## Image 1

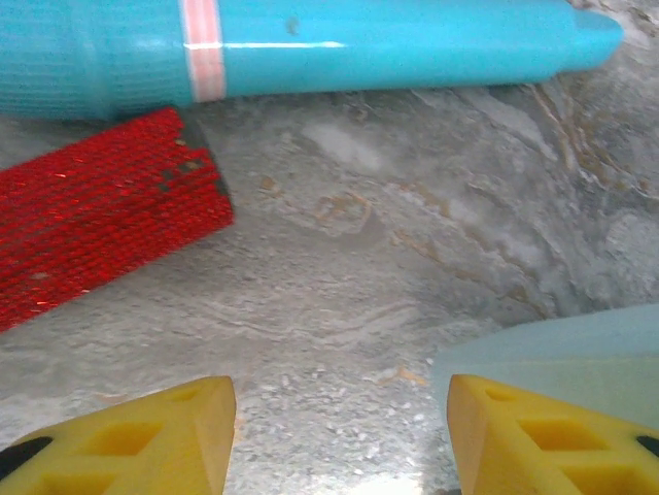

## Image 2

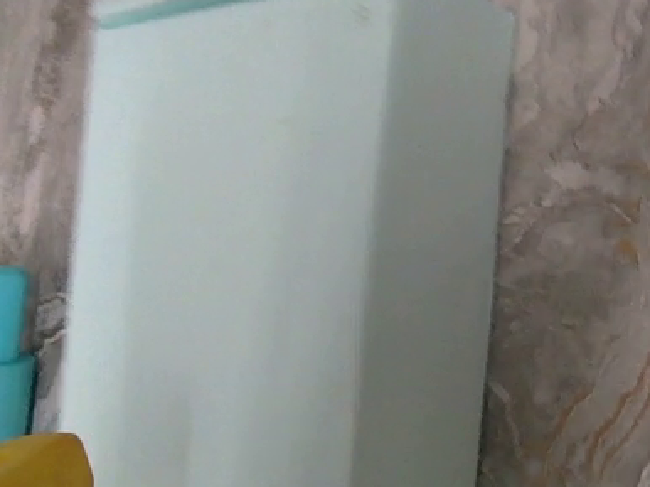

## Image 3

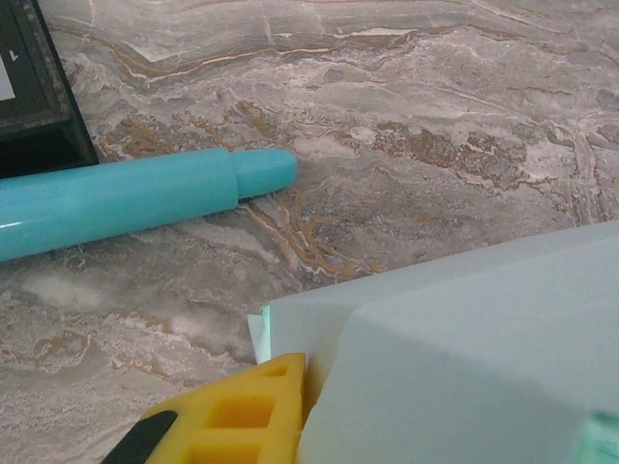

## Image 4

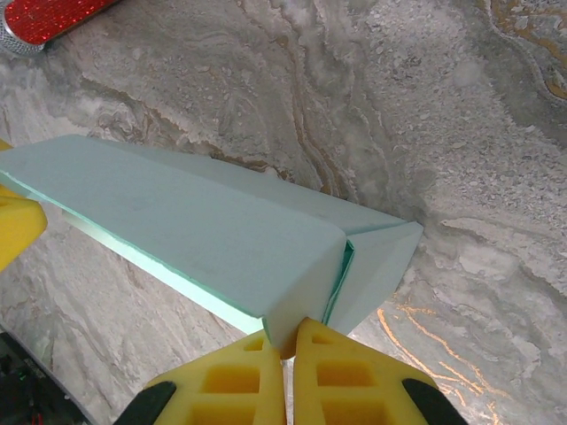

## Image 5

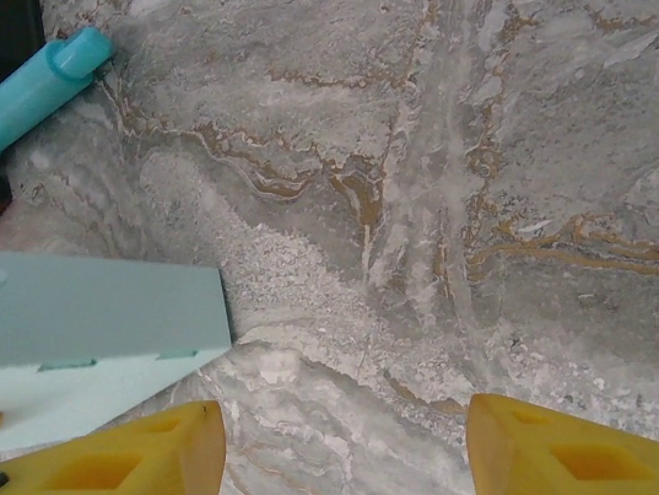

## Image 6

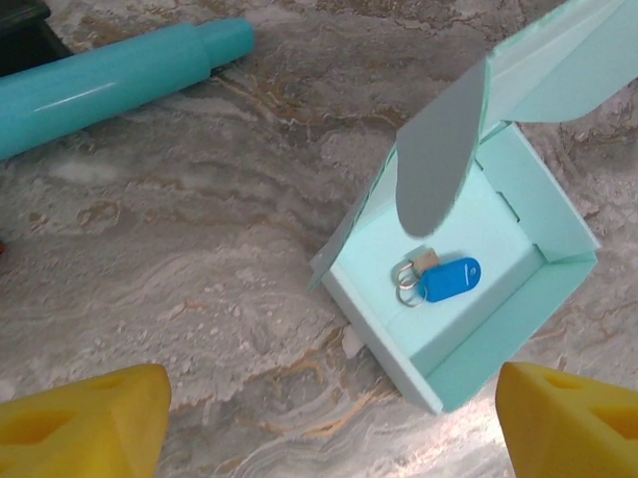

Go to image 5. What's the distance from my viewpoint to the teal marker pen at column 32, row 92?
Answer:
31.4 cm
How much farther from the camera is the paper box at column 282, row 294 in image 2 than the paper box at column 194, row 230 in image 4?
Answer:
2.5 cm
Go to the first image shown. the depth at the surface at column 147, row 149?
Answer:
10.3 cm
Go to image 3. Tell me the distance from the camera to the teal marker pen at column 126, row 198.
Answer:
16.6 cm
